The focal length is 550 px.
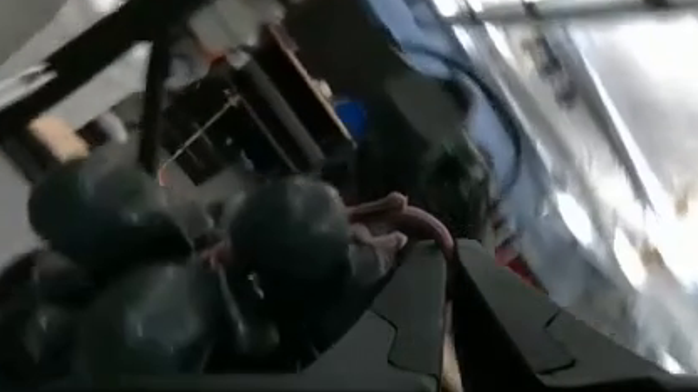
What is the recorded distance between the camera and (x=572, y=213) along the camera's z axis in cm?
495.8

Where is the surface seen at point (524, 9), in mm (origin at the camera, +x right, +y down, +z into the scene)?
(1220, -1300, 3619)

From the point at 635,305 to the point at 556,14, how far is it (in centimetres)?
301.9

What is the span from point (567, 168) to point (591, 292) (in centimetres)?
135.1

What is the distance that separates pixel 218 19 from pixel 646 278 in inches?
169.09

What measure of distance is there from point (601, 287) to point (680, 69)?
261.0 centimetres

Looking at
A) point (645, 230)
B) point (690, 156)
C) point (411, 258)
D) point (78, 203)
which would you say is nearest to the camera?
point (411, 258)

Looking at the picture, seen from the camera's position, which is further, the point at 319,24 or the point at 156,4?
the point at 319,24

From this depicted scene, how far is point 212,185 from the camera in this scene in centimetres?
357.4

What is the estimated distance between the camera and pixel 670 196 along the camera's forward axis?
4.106 meters

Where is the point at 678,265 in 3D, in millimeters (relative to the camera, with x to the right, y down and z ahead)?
(2826, 600, 4456)

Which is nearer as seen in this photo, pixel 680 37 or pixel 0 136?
pixel 0 136

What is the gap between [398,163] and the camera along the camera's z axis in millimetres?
401

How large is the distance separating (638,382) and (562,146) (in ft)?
16.473

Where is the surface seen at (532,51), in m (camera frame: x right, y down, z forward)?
(1.502, -1.184, 4.265)

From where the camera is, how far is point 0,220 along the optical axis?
530 mm

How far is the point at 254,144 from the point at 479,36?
2154 millimetres

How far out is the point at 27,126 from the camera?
582 millimetres

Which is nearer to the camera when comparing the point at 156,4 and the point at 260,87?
the point at 156,4

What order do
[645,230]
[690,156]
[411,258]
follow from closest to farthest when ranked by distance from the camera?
[411,258], [690,156], [645,230]

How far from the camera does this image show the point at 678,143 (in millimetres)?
3692

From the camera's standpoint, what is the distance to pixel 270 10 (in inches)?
99.14

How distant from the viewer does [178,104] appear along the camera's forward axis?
11.552 ft
